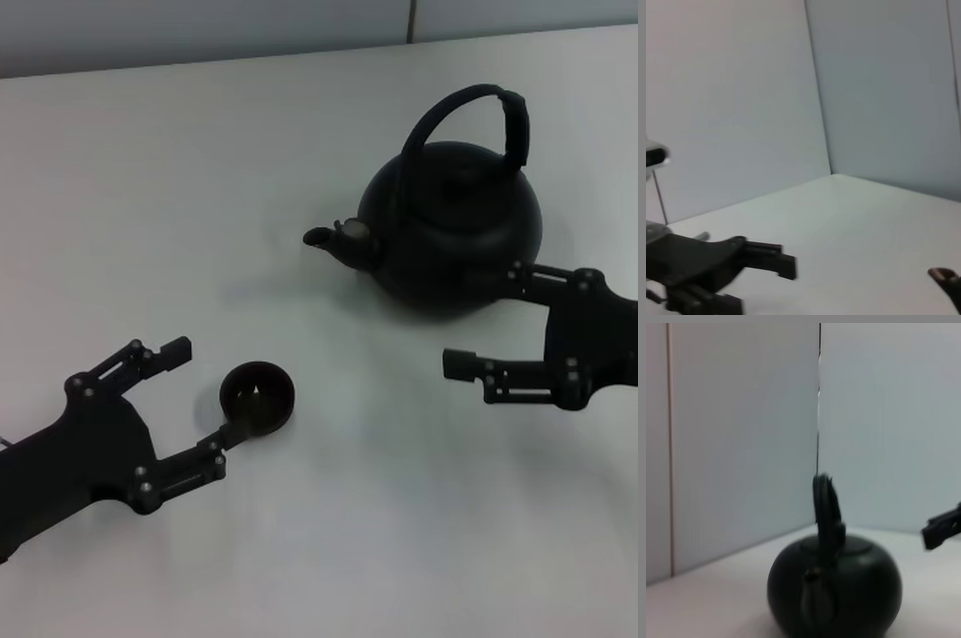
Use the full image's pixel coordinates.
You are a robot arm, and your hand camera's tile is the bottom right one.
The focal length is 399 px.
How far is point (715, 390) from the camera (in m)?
0.602
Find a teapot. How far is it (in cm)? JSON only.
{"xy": [834, 589], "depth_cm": 34.5}
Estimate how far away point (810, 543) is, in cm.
39.3
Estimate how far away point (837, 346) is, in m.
0.849
